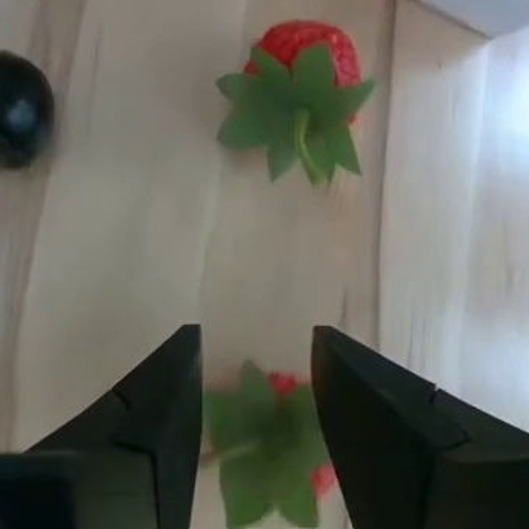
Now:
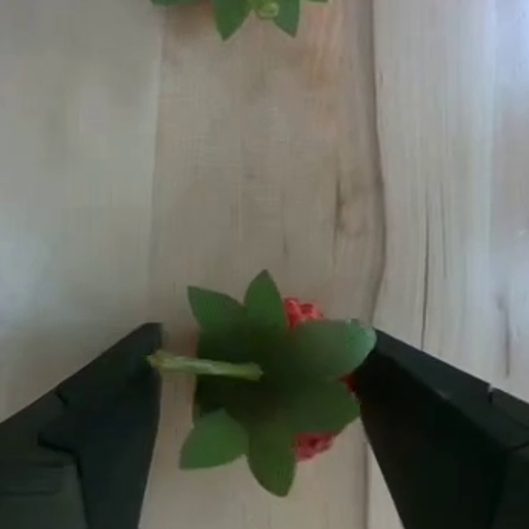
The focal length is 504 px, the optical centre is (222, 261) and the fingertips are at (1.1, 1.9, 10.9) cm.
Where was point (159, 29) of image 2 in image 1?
[219, 161]
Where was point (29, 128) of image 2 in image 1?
[109, 230]
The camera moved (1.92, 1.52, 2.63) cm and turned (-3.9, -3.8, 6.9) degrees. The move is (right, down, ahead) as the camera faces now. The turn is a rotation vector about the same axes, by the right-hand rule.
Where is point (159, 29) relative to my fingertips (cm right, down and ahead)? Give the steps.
Same point in image 1: (219, 161)
Lens distortion: small
With the camera's turn undone = (219, 161) rotated by (3.9, 3.8, -6.9) degrees = (238, 124)
Disparity in y = 124 − 29 = 95 px
Pixels from centre = 124 − 261 = -137 px
Depth = (focal length × move down − pixels from centre × move ahead) ÷ disparity = (504 × 1.52 − (-137) × 2.63) ÷ 95 = (766.08 − (-360.31)) ÷ 95 = 1126.39 ÷ 95 = 11.9 cm
Right of the camera = (x − centre x) × depth ÷ focal length = (159 − 222) × 11.9 ÷ 504 = -1.5 cm
Down from the camera = (y − centre y) × depth ÷ focal length = (29 − 261) × 11.9 ÷ 504 = -5.5 cm
From the fingertips = (right, down, depth) − fingertips = (-1.5, -5.5, 11.9) − (1.1, 1.9, 10.9) = (-2.6, -7.4, 1.0) cm
Would closing now pinch that exact spot? no
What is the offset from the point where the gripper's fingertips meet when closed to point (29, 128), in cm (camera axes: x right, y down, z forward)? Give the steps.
Same point in image 1: (109, 230)
Lens distortion: small
With the camera's turn undone = (109, 230) rotated by (3.9, 3.8, -6.9) degrees = (138, 208)
Disparity in x = 138 − 29 = 109 px
Pixels from centre = 138 − 222 = -84 px
Depth = (focal length × move right − pixels from centre × move ahead) ÷ disparity = (504 × 1.92 − (-84) × 2.63) ÷ 109 = (967.68 − (-220.92)) ÷ 109 = 1188.6 ÷ 109 = 10.9 cm
Right of the camera = (x − centre x) × depth ÷ focal length = (29 − 222) × 10.9 ÷ 504 = -4.2 cm
Down from the camera = (y − centre y) × depth ÷ focal length = (128 − 261) × 10.9 ÷ 504 = -2.9 cm
From the fingertips = (right, down, depth) − fingertips = (-4.2, -2.9, 10.9) − (1.1, 1.9, 10.9) = (-5.3, -4.8, 0.0) cm
Would closing now pinch that exact spot? no
